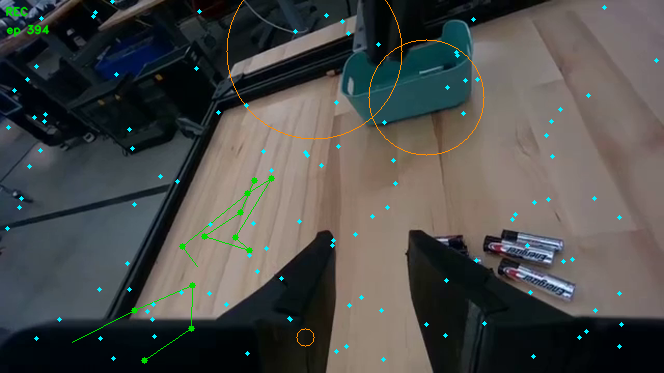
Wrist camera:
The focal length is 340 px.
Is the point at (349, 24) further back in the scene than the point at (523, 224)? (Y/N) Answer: Y
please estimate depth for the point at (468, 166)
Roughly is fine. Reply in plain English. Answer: It's roughly 341 millimeters from the lens.
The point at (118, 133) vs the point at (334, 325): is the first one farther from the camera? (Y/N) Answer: Y
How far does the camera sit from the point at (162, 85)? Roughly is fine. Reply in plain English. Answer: Around 2302 millimeters.
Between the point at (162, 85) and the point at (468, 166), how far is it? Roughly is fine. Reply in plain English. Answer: It comes to 2465 millimeters.
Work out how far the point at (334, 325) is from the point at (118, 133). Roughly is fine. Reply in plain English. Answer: Roughly 3077 millimeters in a straight line.
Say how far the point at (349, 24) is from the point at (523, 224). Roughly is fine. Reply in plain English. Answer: Roughly 514 millimeters in a straight line.
